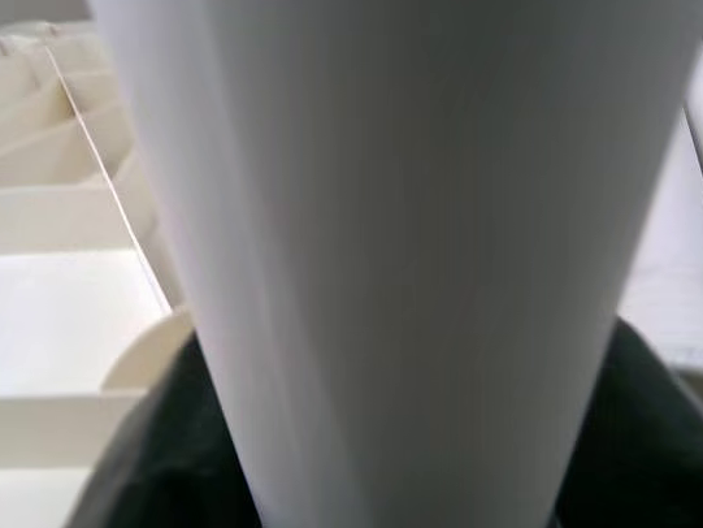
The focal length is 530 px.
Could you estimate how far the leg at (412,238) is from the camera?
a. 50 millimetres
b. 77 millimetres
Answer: a
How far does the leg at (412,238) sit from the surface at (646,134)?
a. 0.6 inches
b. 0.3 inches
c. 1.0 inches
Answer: c
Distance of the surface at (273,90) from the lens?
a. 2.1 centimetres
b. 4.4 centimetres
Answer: b
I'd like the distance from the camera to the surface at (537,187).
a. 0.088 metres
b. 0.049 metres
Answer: b
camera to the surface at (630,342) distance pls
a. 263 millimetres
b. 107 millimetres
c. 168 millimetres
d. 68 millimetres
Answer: d
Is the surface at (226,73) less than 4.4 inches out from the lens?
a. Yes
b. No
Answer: a
